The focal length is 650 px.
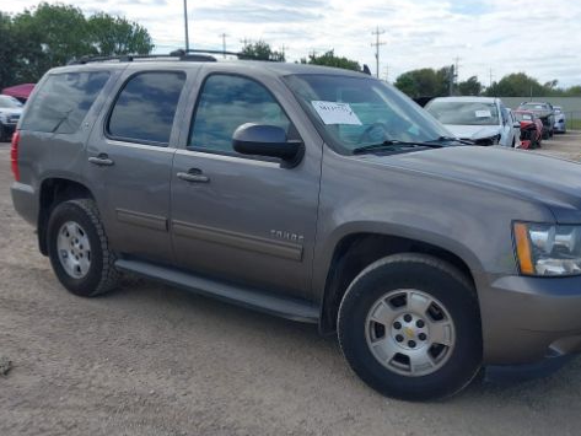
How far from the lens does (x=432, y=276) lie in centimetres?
330

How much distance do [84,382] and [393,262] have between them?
1.91 meters

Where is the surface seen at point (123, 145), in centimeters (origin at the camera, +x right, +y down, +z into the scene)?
(-121, -52, 477)

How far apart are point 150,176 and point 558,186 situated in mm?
2657

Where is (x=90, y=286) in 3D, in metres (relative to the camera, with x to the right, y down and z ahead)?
(-1.57, 0.54, 5.15)

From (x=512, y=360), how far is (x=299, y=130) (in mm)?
1779

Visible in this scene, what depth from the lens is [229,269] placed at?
13.9 feet

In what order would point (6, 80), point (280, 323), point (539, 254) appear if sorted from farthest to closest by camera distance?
1. point (6, 80)
2. point (280, 323)
3. point (539, 254)

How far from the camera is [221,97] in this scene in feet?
14.3

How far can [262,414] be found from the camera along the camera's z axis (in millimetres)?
3394

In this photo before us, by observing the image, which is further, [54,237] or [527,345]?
[54,237]

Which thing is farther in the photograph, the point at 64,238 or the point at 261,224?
the point at 64,238

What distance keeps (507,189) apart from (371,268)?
833mm

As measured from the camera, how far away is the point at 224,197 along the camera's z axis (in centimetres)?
412

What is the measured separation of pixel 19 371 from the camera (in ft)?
12.8

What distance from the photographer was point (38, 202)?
5468 mm

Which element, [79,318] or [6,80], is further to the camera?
[6,80]

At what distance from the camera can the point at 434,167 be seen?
11.6 feet

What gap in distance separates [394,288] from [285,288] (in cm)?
81

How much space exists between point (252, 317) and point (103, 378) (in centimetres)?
129

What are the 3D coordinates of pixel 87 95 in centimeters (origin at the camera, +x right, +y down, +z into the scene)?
(-160, -97, 522)

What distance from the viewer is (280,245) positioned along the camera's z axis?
387 centimetres

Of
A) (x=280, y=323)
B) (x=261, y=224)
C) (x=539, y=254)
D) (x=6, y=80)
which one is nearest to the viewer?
(x=539, y=254)
